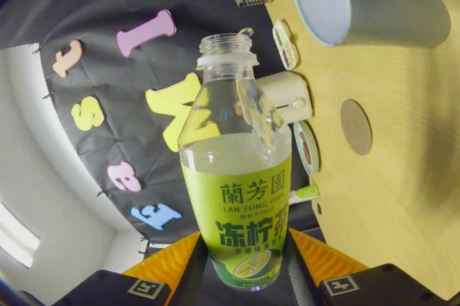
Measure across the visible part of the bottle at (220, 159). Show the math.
Actual size: about 5.1 cm
Opposite edges: (181, 159), (290, 159)
Size in the image = 290 - 181 = 109 px
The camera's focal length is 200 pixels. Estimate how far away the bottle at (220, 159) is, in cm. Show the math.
Distance from the camera = focal length * actual size / size in the image = 200 * 5.1 / 109 = 9.4 cm
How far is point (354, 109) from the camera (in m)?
0.30
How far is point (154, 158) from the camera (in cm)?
96.8
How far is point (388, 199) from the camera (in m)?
0.24
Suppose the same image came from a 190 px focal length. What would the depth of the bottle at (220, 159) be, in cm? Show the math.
Distance from the camera = focal length * actual size / size in the image = 190 * 5.1 / 109 = 8.9 cm
